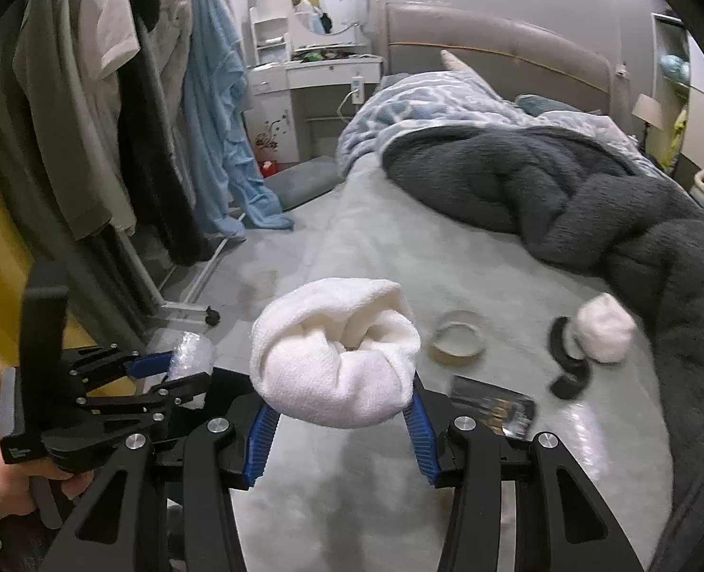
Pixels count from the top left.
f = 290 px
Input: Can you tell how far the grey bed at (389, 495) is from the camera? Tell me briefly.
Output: 15.2 cm from the camera.
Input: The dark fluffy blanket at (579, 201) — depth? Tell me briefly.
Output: 27.1 cm from the camera.
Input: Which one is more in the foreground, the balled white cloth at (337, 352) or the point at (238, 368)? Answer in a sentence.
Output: That's the balled white cloth at (337, 352).
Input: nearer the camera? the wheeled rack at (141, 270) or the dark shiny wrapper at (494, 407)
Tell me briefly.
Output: Closer: the dark shiny wrapper
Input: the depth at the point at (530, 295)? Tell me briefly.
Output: Estimated at 27.3 cm.
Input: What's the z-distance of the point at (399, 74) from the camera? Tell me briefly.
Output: Depth: 114.6 cm.
